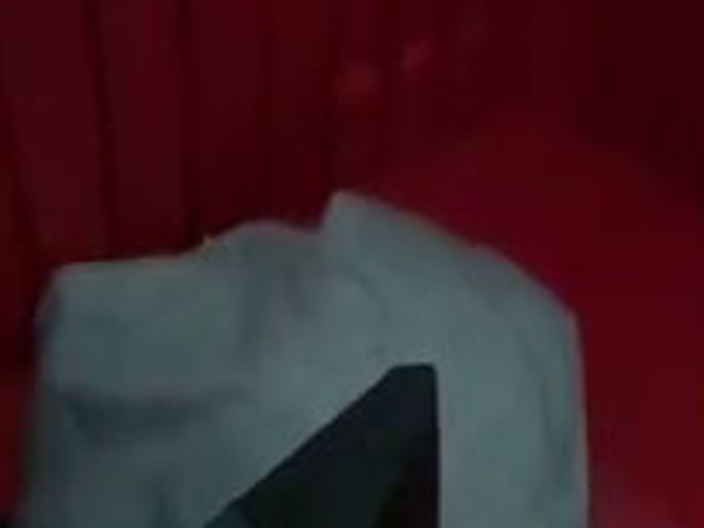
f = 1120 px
**Is the camera closer to the spot at pixel (74, 291) than to the spot at pixel (553, 177)?**
yes

**Is the camera closer to the spot at pixel (112, 81) than to the spot at pixel (581, 60)?**
yes

**Is the camera closer to the spot at pixel (522, 253) than to the spot at pixel (257, 236)?**
no

**Let me know the depth of the spot at pixel (143, 353). I need it in centimeters.**
34.7 cm

